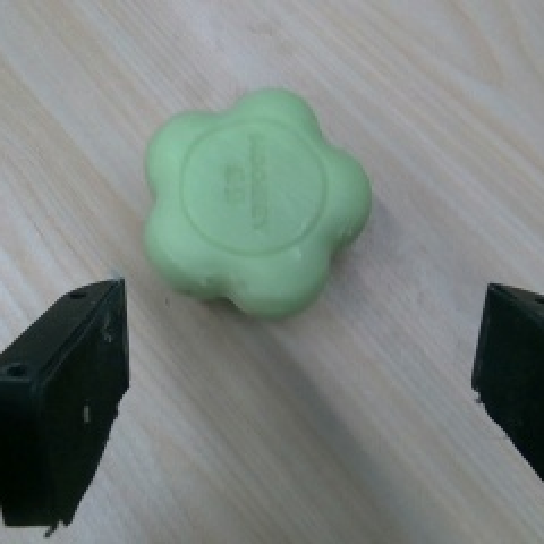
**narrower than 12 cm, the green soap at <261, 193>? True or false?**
true

